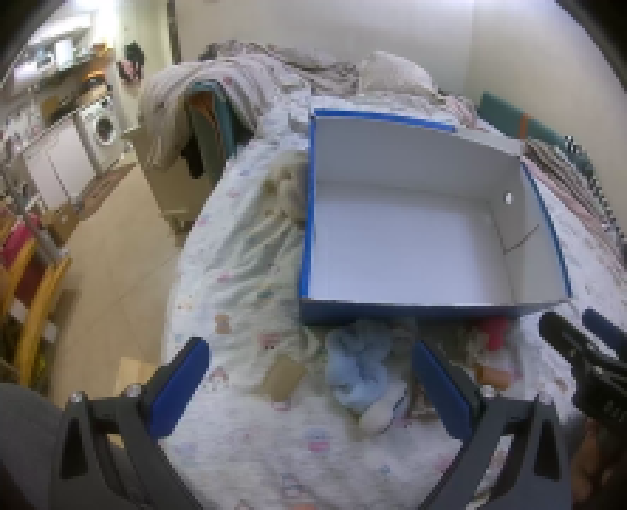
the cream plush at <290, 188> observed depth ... 347 millimetres.
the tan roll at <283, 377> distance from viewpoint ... 231 millimetres.
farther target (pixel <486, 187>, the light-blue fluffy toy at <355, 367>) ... Pixel <486, 187>.
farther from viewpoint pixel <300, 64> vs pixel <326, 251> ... Pixel <300, 64>.
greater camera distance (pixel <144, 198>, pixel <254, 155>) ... Pixel <144, 198>.
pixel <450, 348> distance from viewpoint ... 246 millimetres.
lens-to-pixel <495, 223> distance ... 335 millimetres.
